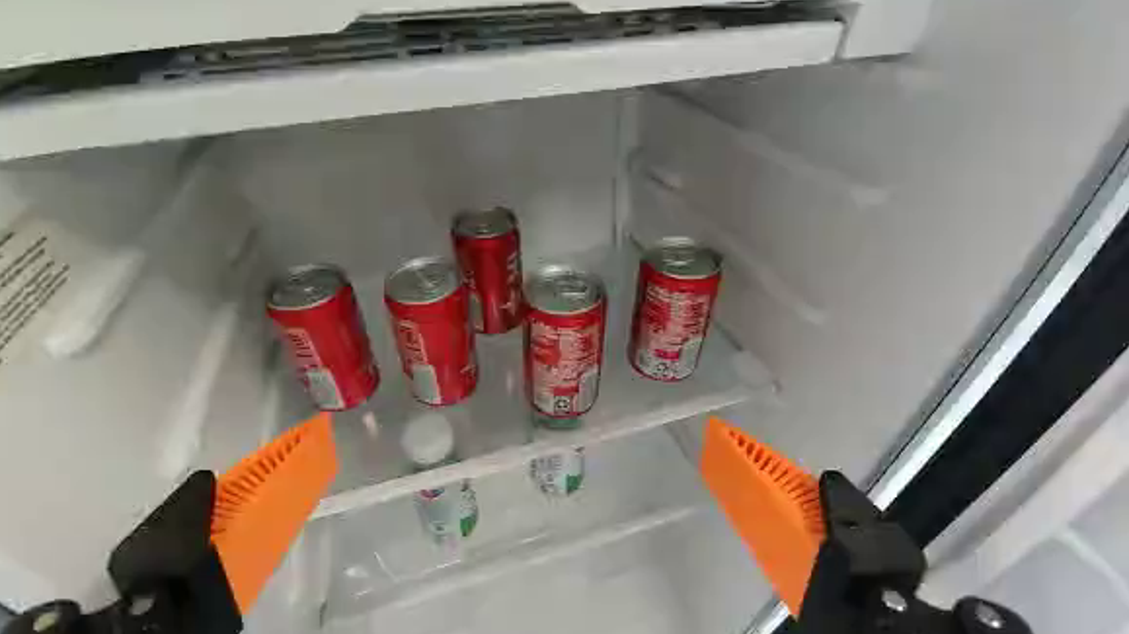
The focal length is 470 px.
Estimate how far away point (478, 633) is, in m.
0.552
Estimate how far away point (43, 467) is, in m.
0.160
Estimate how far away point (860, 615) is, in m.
0.100
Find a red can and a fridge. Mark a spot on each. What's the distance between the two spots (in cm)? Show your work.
Red can: at (314, 307), depth ≈ 30.1 cm
Fridge: at (188, 69), depth ≈ 15.4 cm
Offset in the image plane ≈ 7.9 cm
Depth offset = 30.1 − 15.4 = 14.7 cm
Straight-line distance = √(offset in the image plane² + depth offset²) = √(7.9² + 14.7²) = 16.7 cm
